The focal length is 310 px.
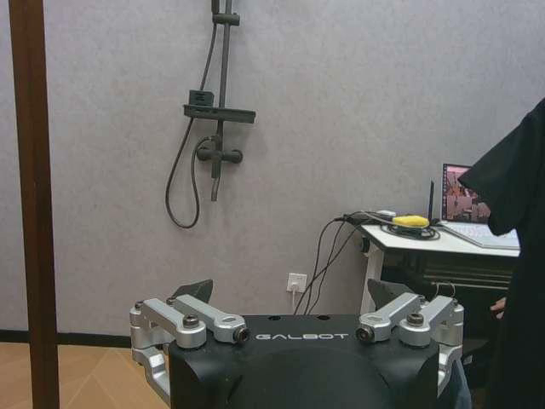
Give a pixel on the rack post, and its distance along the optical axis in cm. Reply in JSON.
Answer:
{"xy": [31, 205], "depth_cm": 55.5}

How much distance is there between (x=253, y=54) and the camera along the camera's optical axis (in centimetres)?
116.8

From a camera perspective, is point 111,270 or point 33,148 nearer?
point 33,148

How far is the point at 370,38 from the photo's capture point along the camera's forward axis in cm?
117.8

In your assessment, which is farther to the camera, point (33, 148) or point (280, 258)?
point (280, 258)

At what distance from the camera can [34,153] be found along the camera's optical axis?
54.0 centimetres

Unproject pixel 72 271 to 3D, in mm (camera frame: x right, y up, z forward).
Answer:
(-807, -288, 1273)

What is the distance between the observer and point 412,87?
3.986 feet

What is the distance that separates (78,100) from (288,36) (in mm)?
834

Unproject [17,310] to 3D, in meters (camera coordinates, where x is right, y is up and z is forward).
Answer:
(-1.054, -0.458, 1.289)

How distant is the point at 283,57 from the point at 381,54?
37.9cm

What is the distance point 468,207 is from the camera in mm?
1123

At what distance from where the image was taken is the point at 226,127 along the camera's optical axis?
47.61 inches

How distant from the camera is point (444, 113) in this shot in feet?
4.06

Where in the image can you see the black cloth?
(520,282)

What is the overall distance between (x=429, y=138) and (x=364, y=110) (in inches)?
11.64

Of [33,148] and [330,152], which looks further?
[330,152]

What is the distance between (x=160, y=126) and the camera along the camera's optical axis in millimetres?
1194

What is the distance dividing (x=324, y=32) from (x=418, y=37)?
14.56 inches
